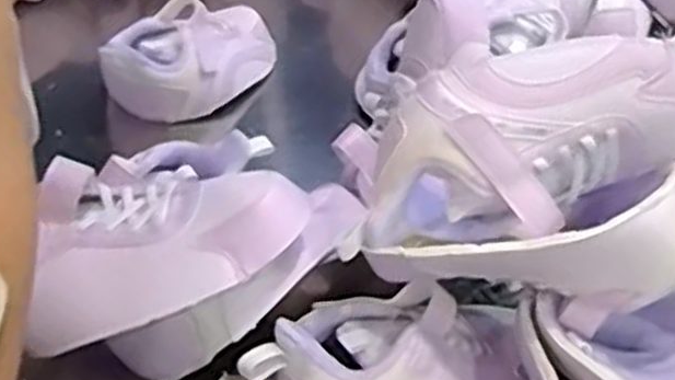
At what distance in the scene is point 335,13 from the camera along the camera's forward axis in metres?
1.351

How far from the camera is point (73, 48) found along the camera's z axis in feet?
3.638

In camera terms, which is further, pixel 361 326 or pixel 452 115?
pixel 361 326

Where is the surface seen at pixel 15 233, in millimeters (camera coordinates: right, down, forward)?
(-156, 22, 431)

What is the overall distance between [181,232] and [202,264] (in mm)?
27

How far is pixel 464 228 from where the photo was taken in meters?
0.559

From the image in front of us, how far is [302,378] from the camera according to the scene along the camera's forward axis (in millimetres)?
520

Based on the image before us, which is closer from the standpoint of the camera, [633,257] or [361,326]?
[633,257]

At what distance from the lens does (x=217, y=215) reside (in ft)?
1.765

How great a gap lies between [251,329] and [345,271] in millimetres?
106

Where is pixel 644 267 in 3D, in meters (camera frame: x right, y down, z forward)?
(0.181, 0.046, 0.489)

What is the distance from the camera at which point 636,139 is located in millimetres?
527

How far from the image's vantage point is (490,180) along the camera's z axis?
0.507m

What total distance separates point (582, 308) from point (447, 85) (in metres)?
0.166

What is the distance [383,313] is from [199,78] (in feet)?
1.228

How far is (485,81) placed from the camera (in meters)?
0.524

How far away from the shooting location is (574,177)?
53.9 cm

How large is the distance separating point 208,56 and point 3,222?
18.67 inches

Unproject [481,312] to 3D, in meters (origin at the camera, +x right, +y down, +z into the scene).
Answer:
(0.110, 0.093, 0.638)

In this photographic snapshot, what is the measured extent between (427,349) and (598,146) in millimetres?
168
